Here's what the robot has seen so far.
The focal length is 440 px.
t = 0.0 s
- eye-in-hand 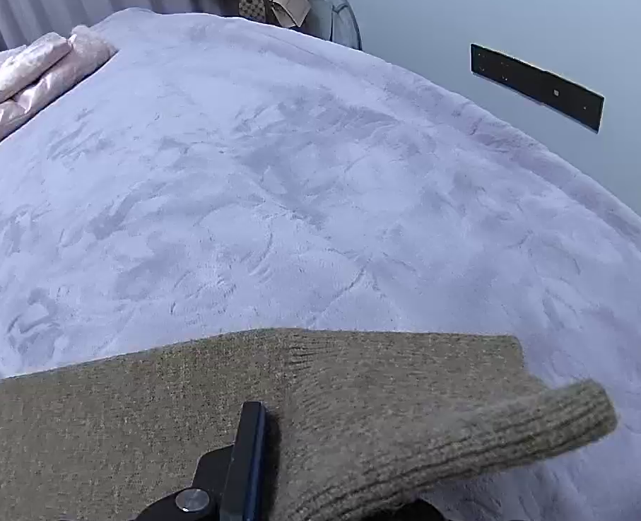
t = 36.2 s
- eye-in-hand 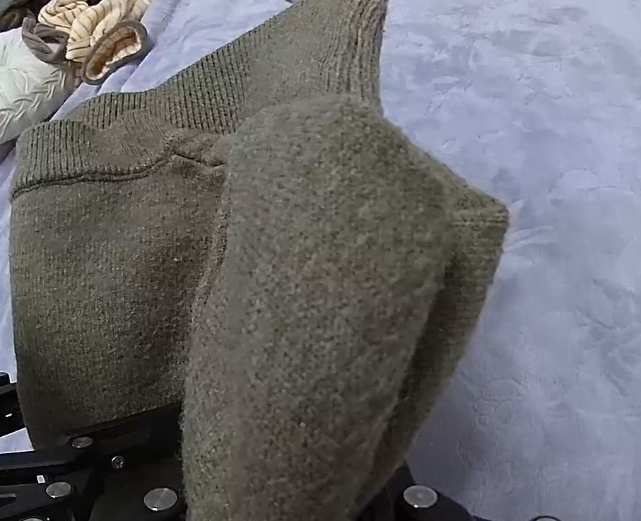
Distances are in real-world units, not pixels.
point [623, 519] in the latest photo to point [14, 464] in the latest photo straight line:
24.9 centimetres.
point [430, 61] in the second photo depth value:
33.8 centimetres.
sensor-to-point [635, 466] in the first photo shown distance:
10.6 centimetres.
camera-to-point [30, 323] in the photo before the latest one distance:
19.5 centimetres.
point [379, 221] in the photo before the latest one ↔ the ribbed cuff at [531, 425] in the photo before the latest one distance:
14.1 centimetres.
